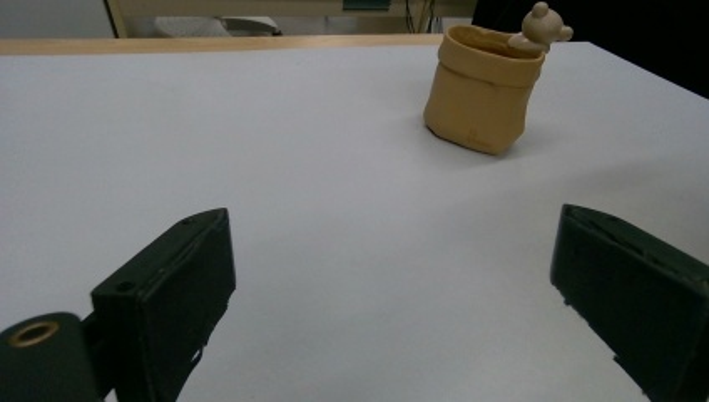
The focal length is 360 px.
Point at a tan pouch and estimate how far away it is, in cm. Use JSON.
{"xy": [480, 87], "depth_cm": 26.4}
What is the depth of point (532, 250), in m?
0.22
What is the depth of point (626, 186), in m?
0.29
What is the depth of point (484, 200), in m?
0.25
